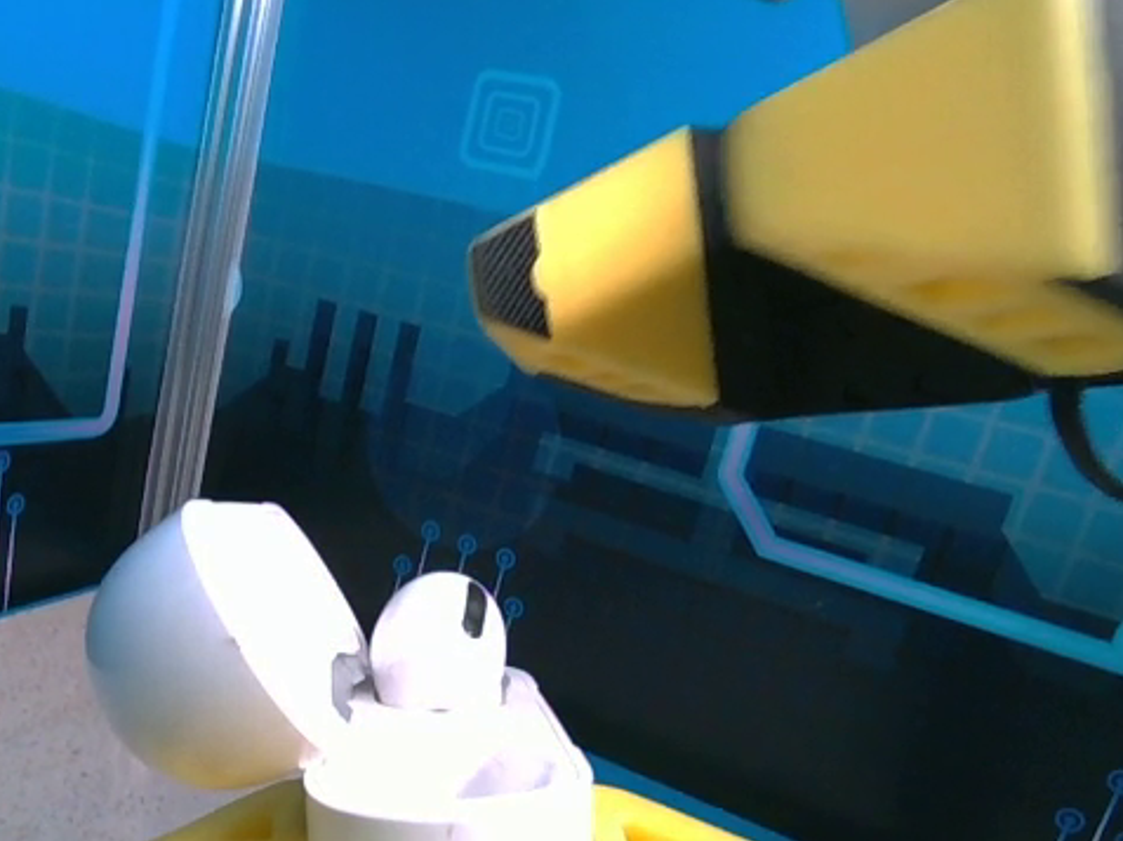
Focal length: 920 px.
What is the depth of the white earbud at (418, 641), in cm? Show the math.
Actual size ≈ 1.3 cm
Edges: (370, 641), (504, 641)
Apparent size = 504 − 370 = 134 px
Depth = focal length × actual size / apparent size = 920 × 1.3 / 134 = 8.9 cm
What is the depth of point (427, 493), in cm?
80.6
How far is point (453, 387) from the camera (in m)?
0.783
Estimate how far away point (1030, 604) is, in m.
0.620
